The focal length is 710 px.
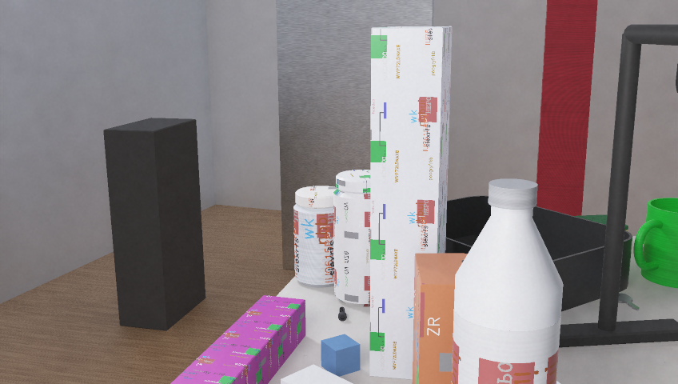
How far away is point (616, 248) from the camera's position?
67.9 cm

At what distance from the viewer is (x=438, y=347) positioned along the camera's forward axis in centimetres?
53.3

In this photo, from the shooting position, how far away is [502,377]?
1.447 ft

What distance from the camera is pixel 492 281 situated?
0.434 m

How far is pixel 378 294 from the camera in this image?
61.8cm

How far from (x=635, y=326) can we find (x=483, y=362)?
33.7cm

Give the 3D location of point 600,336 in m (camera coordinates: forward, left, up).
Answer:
(0.692, -0.255, -0.141)

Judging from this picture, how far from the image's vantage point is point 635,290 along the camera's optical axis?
836mm

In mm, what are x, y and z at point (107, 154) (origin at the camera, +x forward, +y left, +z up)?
(2828, 926, 149)

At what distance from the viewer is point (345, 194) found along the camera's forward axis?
0.768 meters

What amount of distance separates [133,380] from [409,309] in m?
2.164

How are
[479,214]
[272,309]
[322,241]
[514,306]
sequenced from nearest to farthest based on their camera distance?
[514,306], [272,309], [322,241], [479,214]

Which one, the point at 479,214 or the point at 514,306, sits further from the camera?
the point at 479,214

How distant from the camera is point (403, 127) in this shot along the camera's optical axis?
58.0 cm

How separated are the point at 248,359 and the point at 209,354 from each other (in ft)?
0.116

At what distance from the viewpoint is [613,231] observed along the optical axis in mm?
676

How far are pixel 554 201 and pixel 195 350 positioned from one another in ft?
4.829

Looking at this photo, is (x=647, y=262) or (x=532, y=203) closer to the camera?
(x=532, y=203)

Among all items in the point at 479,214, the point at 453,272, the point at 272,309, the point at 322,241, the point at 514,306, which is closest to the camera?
the point at 514,306

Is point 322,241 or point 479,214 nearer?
point 322,241

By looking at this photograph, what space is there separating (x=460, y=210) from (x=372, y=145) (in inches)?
18.48

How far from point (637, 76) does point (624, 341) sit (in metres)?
0.257

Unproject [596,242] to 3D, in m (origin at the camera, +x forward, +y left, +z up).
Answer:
(0.899, -0.328, -0.065)
